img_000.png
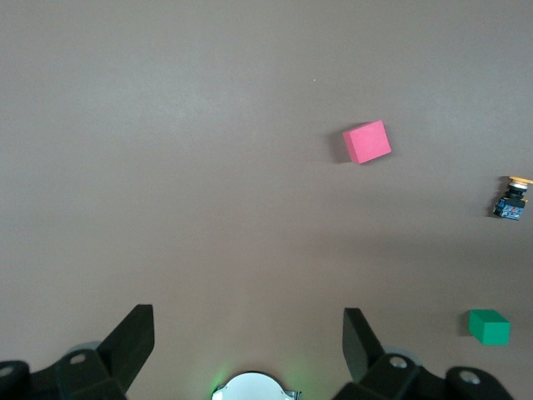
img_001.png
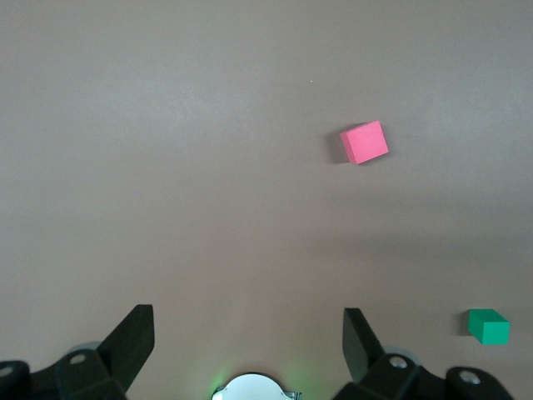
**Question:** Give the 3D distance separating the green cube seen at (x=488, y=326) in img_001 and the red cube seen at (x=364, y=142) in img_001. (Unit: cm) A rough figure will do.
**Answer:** 45

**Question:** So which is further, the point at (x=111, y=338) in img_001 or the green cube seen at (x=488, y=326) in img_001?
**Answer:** green cube seen at (x=488, y=326) in img_001

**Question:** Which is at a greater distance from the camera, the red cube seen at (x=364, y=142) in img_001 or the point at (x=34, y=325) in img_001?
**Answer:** point at (x=34, y=325) in img_001

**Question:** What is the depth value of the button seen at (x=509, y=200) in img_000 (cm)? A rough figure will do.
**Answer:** 61

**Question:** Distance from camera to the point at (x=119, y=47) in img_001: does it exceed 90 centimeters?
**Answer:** No

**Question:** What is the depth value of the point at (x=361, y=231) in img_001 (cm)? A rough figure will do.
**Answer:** 66

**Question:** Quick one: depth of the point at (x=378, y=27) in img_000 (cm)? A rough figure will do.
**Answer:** 58

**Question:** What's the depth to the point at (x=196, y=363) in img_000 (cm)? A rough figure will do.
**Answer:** 73

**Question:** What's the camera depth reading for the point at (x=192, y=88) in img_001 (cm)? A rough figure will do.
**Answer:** 62

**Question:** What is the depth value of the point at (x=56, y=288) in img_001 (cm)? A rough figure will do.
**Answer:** 71

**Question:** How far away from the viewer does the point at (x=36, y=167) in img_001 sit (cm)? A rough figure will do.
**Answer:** 66

